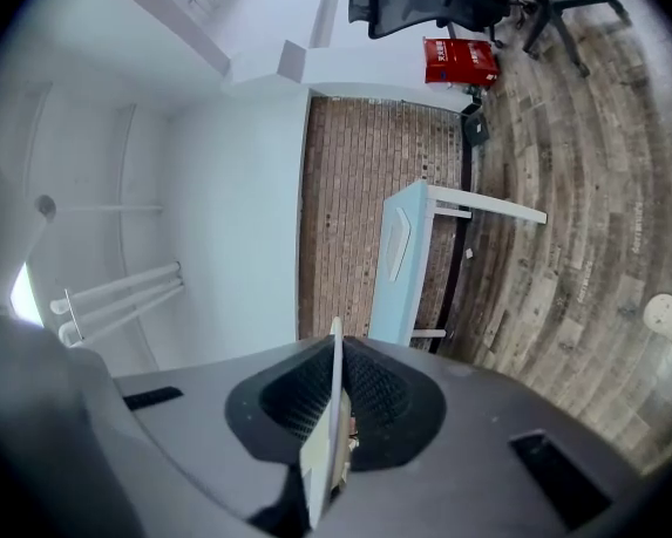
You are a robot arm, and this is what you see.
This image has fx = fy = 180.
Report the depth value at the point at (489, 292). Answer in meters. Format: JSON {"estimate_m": 1.035}
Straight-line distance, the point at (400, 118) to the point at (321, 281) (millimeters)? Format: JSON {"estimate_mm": 1617}
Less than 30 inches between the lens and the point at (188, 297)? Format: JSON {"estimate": false}
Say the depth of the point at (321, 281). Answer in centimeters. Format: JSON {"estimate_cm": 162.9}
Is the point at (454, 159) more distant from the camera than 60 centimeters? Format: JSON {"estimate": true}
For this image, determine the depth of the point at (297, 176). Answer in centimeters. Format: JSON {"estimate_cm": 126.6}
